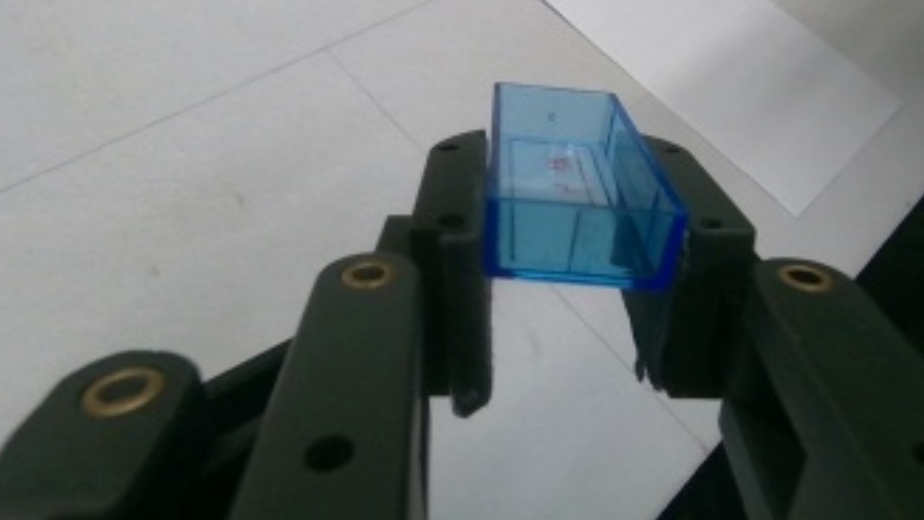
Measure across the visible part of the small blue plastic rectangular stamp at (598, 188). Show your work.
Physical size ≈ 2.8 cm
Edge pixels: (487, 178), (675, 195)
Size in pixels = √((675 - 487)² + (195 - 178)²) = 189 px
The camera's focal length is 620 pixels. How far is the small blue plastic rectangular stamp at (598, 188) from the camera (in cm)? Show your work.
Distance = focal length · physical size / size in pixels = 620 · 2.8 / 189 = 9.2 cm
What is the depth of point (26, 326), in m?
0.167
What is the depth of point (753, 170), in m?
0.250
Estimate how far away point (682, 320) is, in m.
0.089
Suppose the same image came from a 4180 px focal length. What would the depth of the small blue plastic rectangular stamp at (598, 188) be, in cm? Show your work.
Distance = focal length · physical size / size in pixels = 4180 · 2.8 / 189 = 61.9 cm
